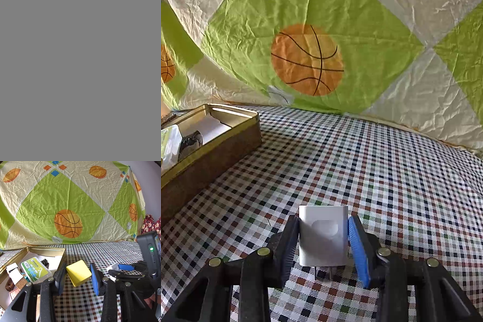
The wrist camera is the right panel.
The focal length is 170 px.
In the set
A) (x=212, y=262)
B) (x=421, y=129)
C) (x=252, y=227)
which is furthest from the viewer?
(x=421, y=129)

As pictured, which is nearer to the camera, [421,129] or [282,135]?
[282,135]

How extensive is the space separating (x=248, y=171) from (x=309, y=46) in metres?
0.259

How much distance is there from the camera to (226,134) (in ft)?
0.614

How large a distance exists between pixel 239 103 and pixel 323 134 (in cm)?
27.9

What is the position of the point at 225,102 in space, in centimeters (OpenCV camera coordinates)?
(-27.8, -17.6, 40.3)

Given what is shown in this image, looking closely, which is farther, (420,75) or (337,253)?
(420,75)

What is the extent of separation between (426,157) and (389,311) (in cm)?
30.7

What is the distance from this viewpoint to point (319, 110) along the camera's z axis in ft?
1.232

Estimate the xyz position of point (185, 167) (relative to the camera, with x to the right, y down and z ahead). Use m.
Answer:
(-0.153, 0.004, 0.142)

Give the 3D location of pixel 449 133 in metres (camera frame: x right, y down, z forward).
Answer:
(0.306, -0.074, 0.312)

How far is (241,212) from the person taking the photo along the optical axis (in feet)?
0.510

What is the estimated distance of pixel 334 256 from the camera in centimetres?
10.8

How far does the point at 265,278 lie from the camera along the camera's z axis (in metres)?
0.058

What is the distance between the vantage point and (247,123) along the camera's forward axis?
21.8 centimetres

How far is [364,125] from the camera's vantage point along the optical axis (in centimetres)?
35.1

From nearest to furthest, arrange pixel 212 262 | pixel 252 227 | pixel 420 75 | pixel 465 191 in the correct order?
pixel 212 262 < pixel 252 227 < pixel 465 191 < pixel 420 75

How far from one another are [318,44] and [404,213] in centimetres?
32.2

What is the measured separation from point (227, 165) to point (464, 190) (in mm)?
385

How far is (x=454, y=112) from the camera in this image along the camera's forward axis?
0.280 meters

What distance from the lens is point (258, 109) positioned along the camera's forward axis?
0.384 metres

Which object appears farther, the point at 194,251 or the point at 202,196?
the point at 202,196

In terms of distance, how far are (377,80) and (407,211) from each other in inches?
9.89
